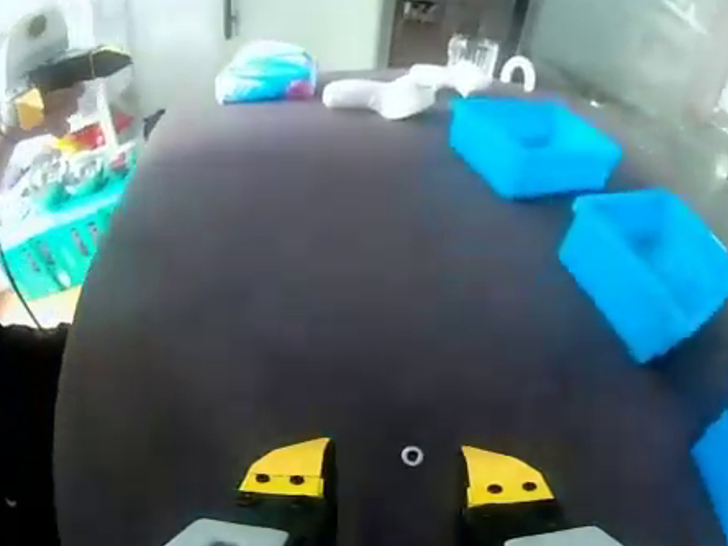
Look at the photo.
In this picture, how far from the camera is point <235, 392>, in millimeters? Just the number.

161

How much farther off is point <128, 159> than point <423, 163>, in millimeters? Just the number.

819

Tell me the distance from the viewpoint to the dark table seen at <271, 305>. Use millimeters. Just the number.

199

Any idea how far point <617, 136> is from the dark table seen at <271, 305>, in millimeters? Just the number.

590

what is distance of point <343, 286> to the camera
Use millimeters. Just the number.

210

Estimate how far from the lens point <617, 136> is. Use millimeters. Just the number.

440

Verify: point <376, 209> has smaller depth from the camera than point <184, 125>.

yes

